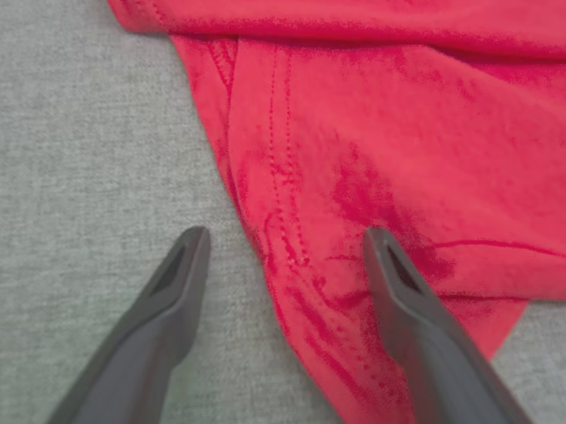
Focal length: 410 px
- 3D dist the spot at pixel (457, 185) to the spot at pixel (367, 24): 0.062 m
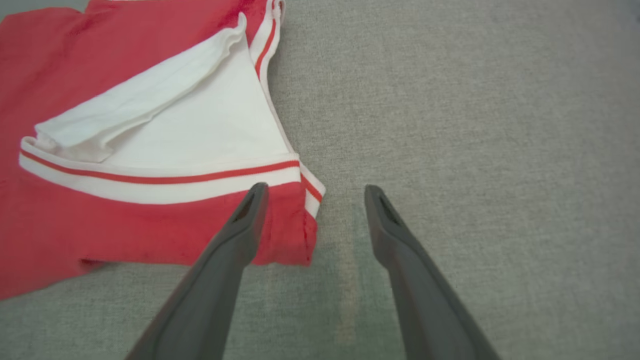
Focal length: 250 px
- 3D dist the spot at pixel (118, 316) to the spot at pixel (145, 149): 0.090 m
